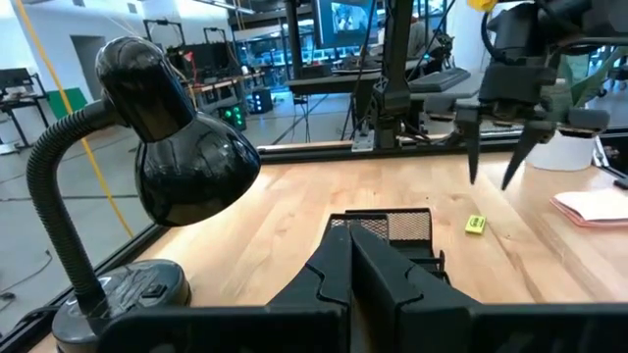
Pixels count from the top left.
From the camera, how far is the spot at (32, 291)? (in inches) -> 72.3 inches
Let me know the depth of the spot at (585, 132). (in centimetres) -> 34.1 centimetres
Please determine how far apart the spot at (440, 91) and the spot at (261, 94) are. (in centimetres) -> 419.4 centimetres
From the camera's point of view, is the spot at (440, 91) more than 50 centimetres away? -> yes
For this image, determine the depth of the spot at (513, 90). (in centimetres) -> 34.2 centimetres
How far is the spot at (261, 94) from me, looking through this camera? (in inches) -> 195.1 inches
